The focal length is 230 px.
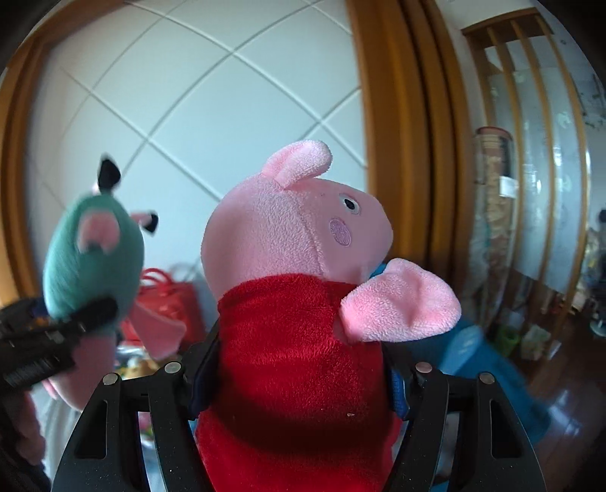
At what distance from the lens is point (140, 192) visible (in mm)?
615

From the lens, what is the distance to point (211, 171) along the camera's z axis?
63.8cm

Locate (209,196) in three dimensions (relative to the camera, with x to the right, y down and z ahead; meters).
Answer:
(-0.286, -0.188, 0.670)

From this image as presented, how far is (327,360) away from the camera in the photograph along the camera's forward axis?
0.251ft

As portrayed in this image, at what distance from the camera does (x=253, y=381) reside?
0.255ft

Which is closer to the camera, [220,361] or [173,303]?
[220,361]

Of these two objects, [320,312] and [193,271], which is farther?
[193,271]

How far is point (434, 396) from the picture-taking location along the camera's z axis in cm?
5.9

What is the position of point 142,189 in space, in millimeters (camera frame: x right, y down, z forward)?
(-522, -222, 613)

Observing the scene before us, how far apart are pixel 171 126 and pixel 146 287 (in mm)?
527

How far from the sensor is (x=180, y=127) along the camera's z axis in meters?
0.573

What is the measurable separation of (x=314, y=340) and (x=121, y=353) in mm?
762

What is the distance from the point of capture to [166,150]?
589 mm

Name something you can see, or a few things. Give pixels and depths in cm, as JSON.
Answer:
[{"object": "red-dressed pig plush", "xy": [300, 341], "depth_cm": 8.1}]

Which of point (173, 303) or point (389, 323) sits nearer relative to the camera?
point (389, 323)

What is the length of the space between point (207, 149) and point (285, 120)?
0.821ft

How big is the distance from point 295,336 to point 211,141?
0.701 meters

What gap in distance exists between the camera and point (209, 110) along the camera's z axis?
572 mm
